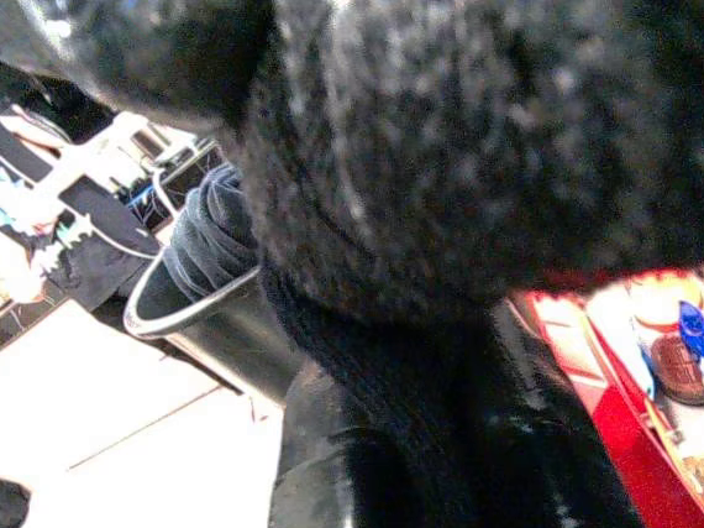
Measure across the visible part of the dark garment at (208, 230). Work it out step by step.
Real size ≈ 6.7 cm
Edges: (188, 196), (236, 276)
Size in pixels = √((236 − 188)² + (276 − 196)²) = 93 px
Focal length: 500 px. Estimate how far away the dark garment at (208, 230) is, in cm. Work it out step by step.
Distance from the camera = focal length × real size ÷ size in pixels = 500 × 6.7 ÷ 93 = 36.0 cm
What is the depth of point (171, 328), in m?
0.380
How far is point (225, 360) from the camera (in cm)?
40.4
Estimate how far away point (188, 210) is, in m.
0.351
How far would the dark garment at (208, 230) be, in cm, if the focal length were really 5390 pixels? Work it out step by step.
Distance from the camera = focal length × real size ÷ size in pixels = 5390 × 6.7 ÷ 93 = 388.3 cm
